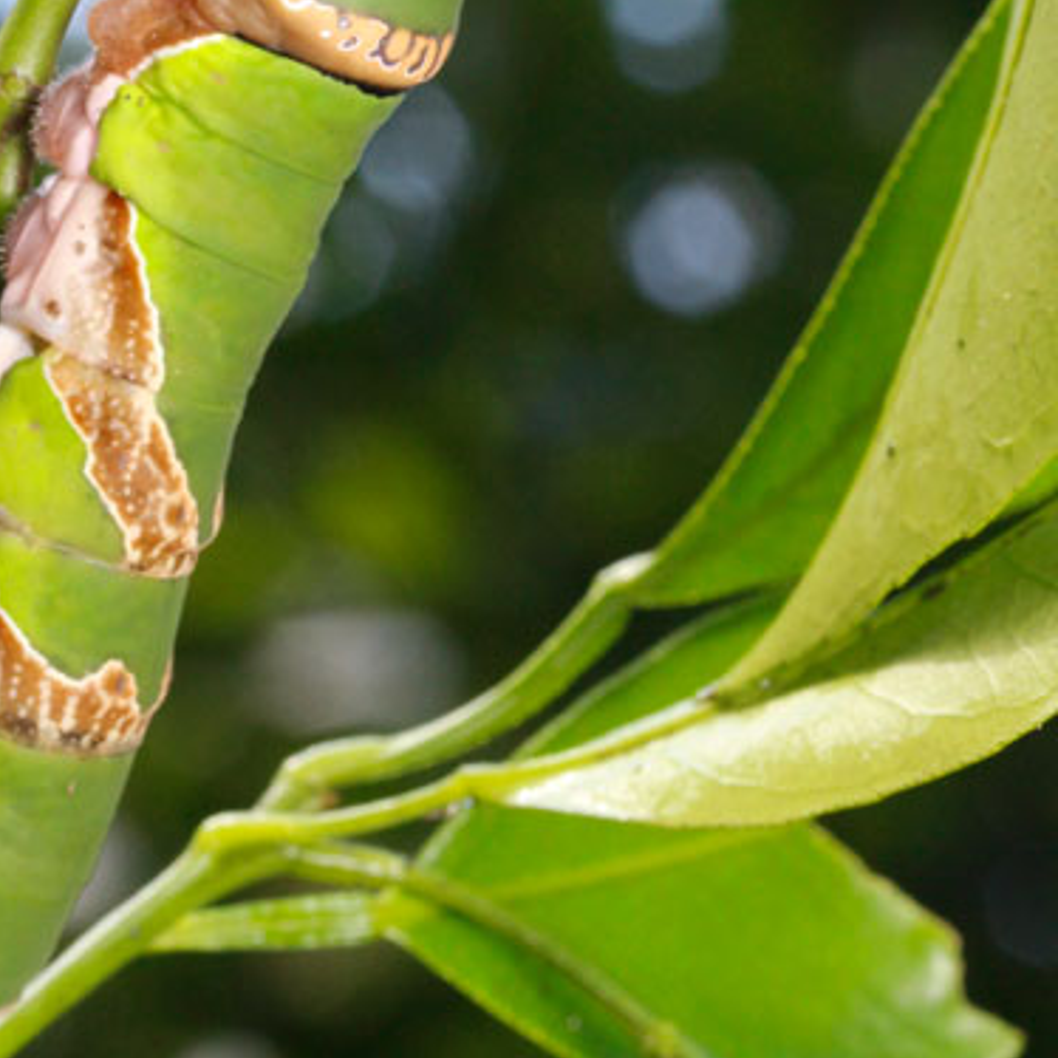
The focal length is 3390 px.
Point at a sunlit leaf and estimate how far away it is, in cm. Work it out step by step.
Pixel: (711, 963)
Edges: (394, 895), (1016, 1042)
Apparent size = √((1016 - 394)² + (1042 - 895)²) = 639 px
Actual size ≈ 2.1 cm
Depth = focal length × actual size / apparent size = 3390 × 2.1 / 639 = 11.1 cm
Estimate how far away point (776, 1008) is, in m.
0.112
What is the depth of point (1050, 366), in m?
0.086
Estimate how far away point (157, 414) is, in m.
0.113
